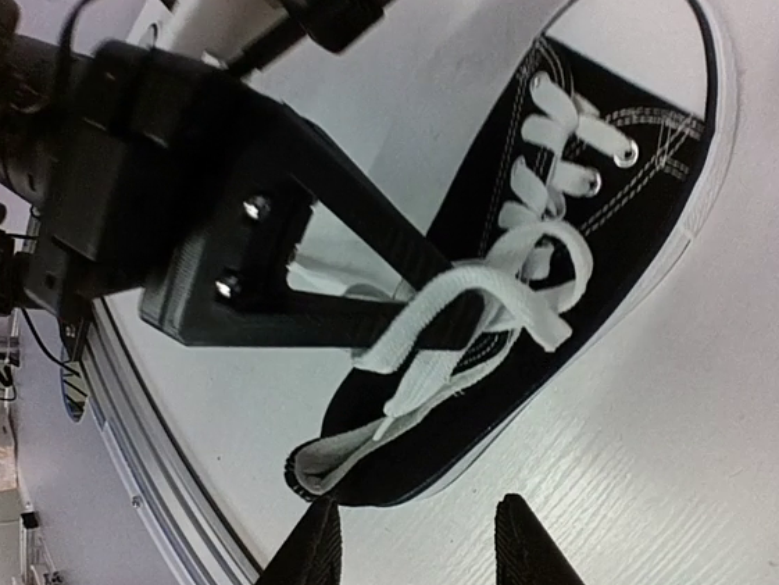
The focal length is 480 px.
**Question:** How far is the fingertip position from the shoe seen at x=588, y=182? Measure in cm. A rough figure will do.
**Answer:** 11

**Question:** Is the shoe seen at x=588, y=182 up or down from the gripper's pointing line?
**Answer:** up

